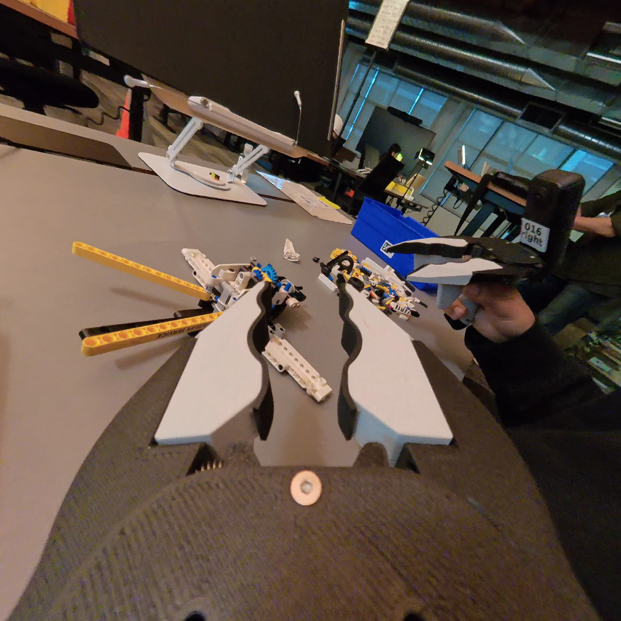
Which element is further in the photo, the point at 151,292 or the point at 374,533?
the point at 151,292

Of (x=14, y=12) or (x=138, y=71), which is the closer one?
(x=138, y=71)

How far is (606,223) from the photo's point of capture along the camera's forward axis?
1.474 meters

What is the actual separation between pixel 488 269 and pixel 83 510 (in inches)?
13.10

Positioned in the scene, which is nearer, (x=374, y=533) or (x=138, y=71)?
(x=374, y=533)

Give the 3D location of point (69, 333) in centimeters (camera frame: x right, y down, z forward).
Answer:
(-17.1, 1.7, 18.4)

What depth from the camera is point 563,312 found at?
1834 millimetres

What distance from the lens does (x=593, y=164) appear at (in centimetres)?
492.6

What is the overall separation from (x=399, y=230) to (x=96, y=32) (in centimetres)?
58.7

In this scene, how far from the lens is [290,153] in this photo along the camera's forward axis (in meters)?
0.539

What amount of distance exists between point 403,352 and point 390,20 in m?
3.128

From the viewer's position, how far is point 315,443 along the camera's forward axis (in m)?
0.204

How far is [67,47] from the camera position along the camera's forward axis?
4.255 ft

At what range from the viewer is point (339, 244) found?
2.077 feet

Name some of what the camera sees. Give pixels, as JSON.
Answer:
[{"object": "model", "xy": [248, 282]}]

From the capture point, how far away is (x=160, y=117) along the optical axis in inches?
152.01

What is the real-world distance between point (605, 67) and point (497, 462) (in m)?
5.496

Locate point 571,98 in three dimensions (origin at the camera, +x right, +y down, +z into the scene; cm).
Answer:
(378.7, -307.4, 377.7)
